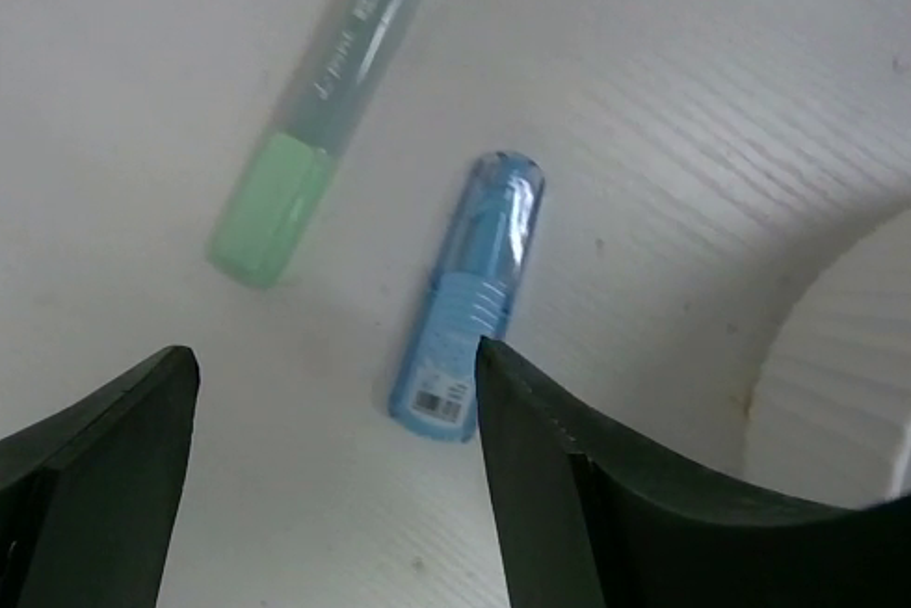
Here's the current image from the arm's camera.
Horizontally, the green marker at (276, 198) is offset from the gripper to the left.
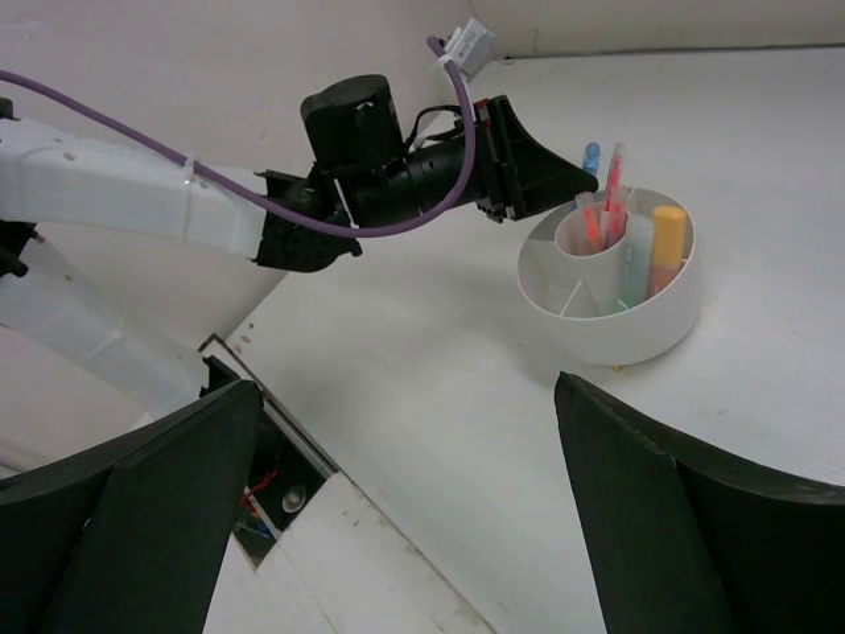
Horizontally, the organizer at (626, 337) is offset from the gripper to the right.
